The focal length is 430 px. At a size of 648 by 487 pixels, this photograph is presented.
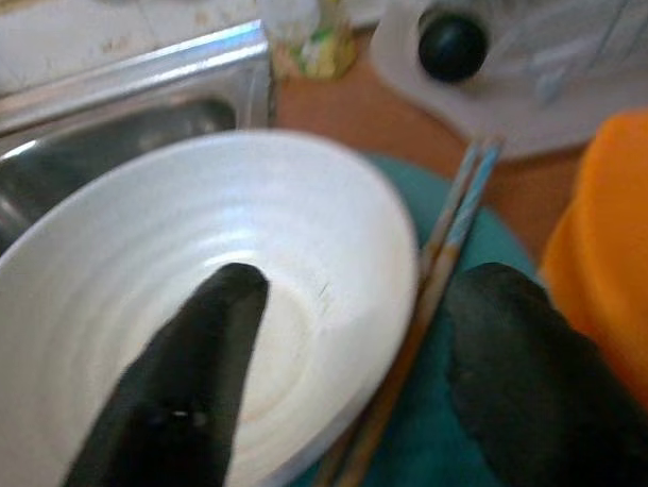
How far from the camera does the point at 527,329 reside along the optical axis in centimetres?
7.4

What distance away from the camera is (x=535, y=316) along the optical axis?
0.08m

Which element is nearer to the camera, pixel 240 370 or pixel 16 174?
pixel 240 370

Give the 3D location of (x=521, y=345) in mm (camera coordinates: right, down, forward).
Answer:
(33, 17, 73)

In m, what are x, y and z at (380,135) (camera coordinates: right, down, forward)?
(0.041, -0.080, 0.312)

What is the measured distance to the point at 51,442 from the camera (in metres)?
0.15

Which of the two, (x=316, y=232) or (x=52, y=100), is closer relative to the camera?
(x=316, y=232)

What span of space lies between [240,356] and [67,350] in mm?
137

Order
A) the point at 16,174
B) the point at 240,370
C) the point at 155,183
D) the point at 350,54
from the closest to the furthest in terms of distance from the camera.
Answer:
the point at 240,370 < the point at 155,183 < the point at 350,54 < the point at 16,174

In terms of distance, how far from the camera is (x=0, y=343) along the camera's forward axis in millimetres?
161

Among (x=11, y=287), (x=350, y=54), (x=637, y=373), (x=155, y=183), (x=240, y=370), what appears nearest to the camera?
(x=240, y=370)

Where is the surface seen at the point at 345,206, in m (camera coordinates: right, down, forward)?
(0.008, -0.015, 0.167)

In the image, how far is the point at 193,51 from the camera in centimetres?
49.1

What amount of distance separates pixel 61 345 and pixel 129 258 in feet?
0.15

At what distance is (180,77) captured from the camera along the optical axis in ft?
1.60

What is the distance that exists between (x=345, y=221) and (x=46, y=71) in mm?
543

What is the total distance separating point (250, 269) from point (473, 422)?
0.184 feet

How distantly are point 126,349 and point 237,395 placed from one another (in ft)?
0.46

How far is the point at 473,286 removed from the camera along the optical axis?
9.1 cm

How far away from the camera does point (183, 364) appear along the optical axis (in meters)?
0.07

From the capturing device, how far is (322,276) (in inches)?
7.15

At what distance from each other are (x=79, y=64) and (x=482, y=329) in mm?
598
